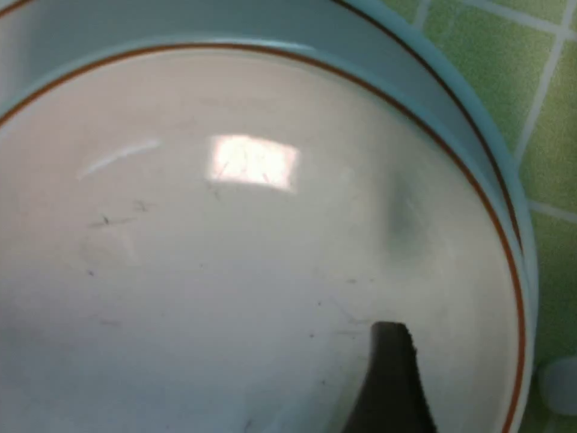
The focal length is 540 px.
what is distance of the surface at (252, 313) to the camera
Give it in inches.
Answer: 6 in.
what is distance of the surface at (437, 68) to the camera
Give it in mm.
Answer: 134 mm.
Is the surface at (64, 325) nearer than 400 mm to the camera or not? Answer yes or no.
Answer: Yes.
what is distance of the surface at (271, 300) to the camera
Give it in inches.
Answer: 6 in.
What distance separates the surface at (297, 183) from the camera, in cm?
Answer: 14 cm.
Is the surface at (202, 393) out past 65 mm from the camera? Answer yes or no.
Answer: Yes.
